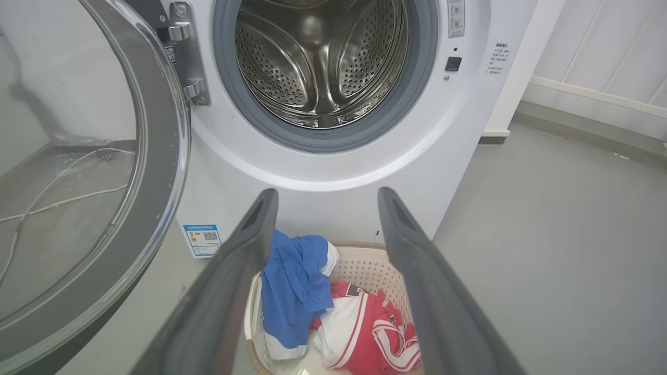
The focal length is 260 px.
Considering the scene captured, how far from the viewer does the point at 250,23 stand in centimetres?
66.2

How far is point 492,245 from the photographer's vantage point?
74.3 cm

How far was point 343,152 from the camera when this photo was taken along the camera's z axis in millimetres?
498

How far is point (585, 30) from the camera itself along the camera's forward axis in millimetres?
1293

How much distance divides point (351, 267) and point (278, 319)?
18.1 centimetres

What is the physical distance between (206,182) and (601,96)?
2.023 meters

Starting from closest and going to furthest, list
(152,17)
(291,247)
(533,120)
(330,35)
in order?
(152,17) → (291,247) → (330,35) → (533,120)

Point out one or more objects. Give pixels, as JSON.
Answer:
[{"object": "washing machine door", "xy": [94, 172]}, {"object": "cable", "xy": [60, 202]}]

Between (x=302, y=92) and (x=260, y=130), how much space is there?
15.15 inches

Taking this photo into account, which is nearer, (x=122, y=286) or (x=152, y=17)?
(x=122, y=286)

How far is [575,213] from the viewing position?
2.840ft

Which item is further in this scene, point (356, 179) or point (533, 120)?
point (533, 120)

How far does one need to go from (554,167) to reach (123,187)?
1460mm

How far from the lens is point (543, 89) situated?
5.055 feet

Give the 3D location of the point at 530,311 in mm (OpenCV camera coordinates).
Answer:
(465, 310, 584)

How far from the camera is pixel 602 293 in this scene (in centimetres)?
62.1

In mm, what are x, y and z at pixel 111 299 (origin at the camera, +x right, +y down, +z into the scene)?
(-205, 111, 228)

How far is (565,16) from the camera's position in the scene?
1.304 metres
